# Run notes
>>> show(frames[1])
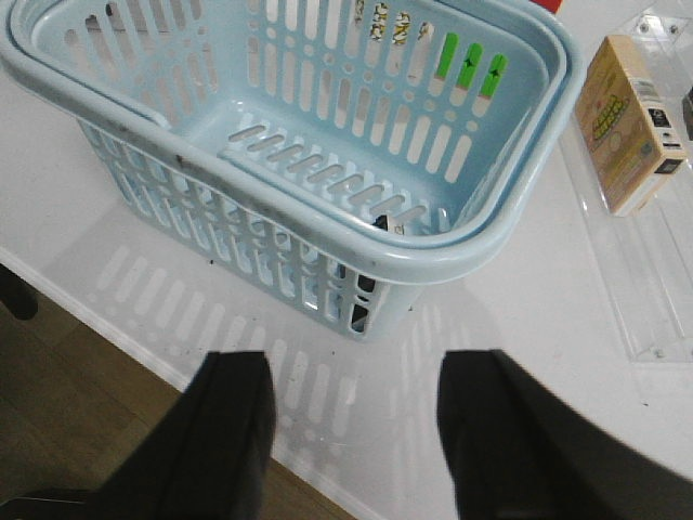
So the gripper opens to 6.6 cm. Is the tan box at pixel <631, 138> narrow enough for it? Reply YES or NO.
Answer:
NO
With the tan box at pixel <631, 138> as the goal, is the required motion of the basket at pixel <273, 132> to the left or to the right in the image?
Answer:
right
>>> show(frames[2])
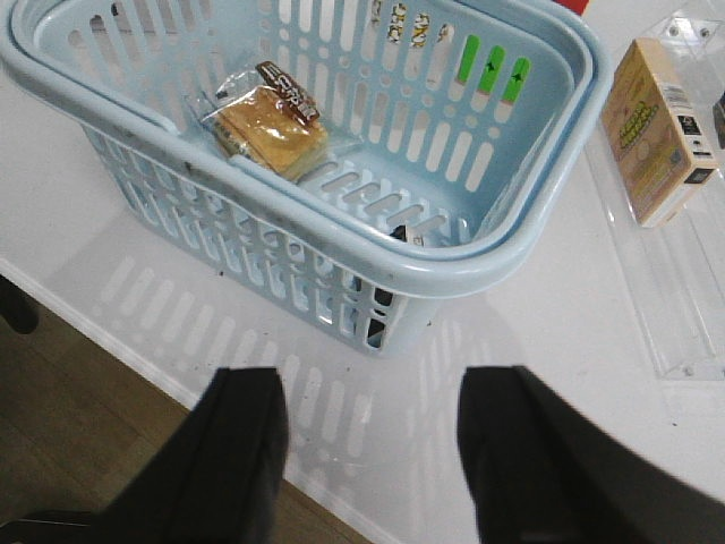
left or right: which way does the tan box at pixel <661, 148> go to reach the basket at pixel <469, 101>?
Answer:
left
